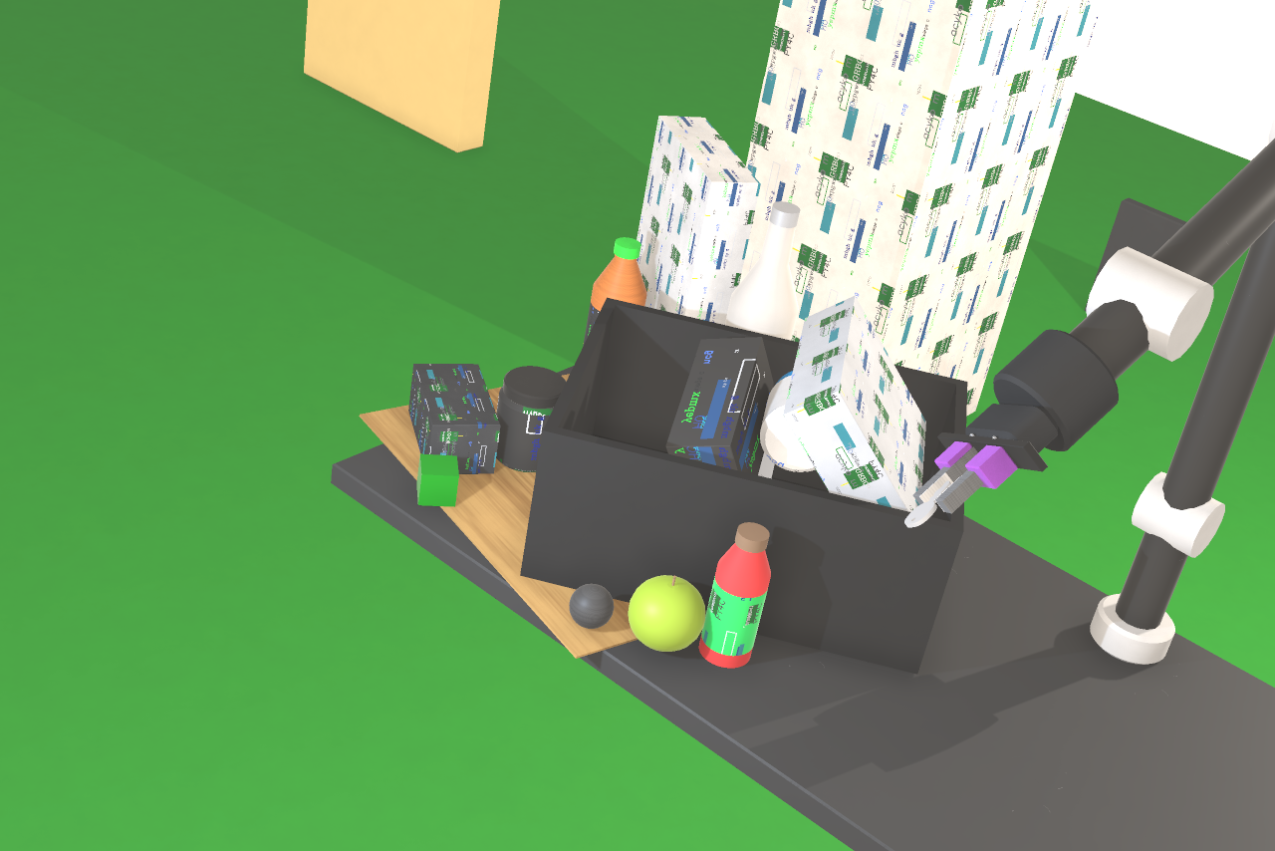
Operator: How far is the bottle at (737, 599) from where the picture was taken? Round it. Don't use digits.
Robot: One hundred fifty-two centimetres.
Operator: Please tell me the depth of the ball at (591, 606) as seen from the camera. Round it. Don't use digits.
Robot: One hundred fifty-five centimetres.
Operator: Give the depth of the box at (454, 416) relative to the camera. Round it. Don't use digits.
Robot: One hundred seventy-four centimetres.
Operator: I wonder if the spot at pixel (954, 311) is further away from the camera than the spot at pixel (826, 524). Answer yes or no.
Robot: Yes.
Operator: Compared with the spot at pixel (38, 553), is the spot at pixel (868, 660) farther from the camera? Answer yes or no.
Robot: No.
